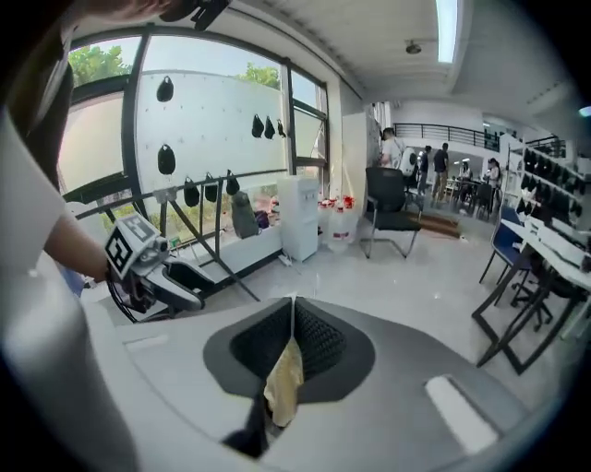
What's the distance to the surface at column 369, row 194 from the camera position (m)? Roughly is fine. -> approx. 1.45 m
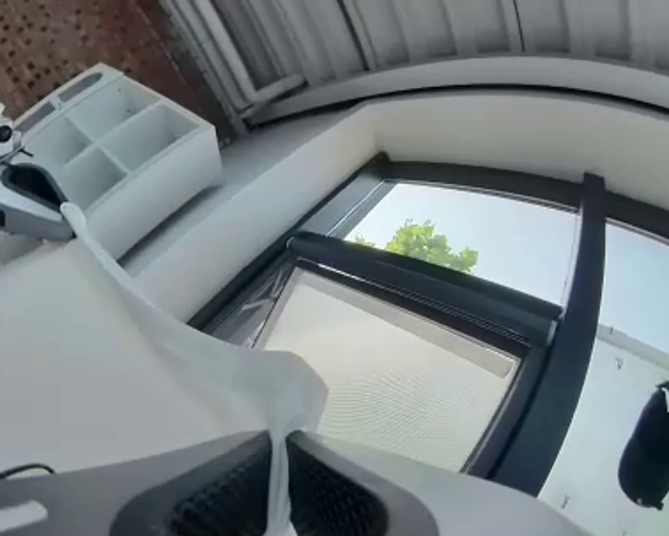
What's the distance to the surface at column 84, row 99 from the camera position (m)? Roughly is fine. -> approx. 0.79 m
